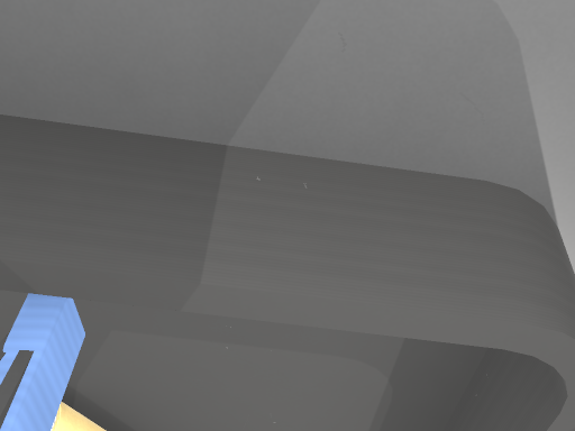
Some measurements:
Prompt: what is distance between the tray @ (288, 269) and the surface at (384, 33)
I need it in mm.
Response: 40 mm

Prompt: Find the distance between the surface at (194, 152) and the camera. I need it in mm.
Response: 114 mm

Prompt: The surface at (82, 390) is how far from the camera? I need it in mm.
Response: 170 mm

Prompt: What's the depth to the tray @ (288, 269)? I need it in mm.
Response: 96 mm

Prompt: Estimate the distance that separates the surface at (440, 55) and the surface at (107, 93). I need it in mm.
Response: 57 mm

Prompt: camera to the surface at (306, 214) distance pls
I need it in mm.
Response: 105 mm

Prompt: Estimate depth: the surface at (440, 55). I need it in mm.
Response: 102 mm

